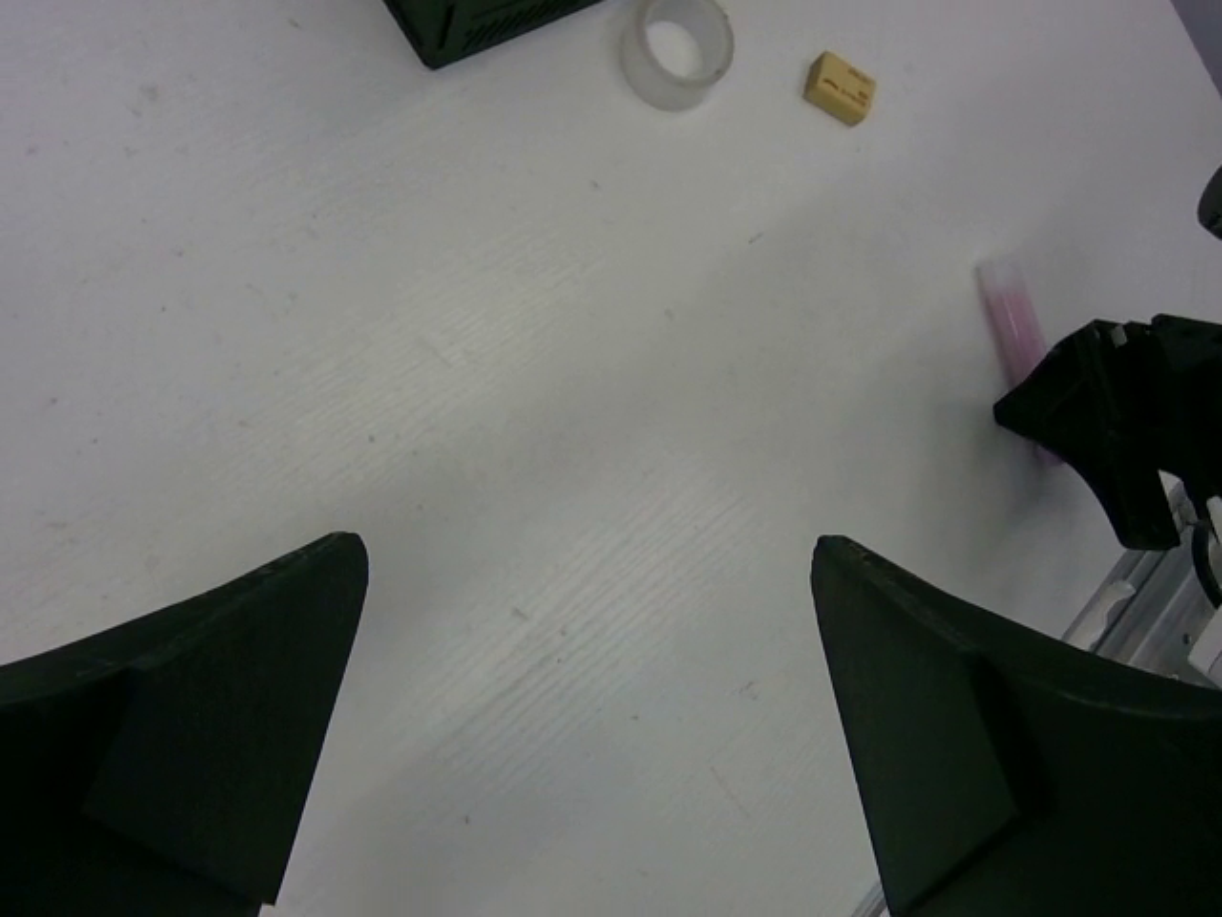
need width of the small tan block 4 centimeters
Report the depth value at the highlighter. 40 centimeters
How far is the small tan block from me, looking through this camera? 36 centimeters
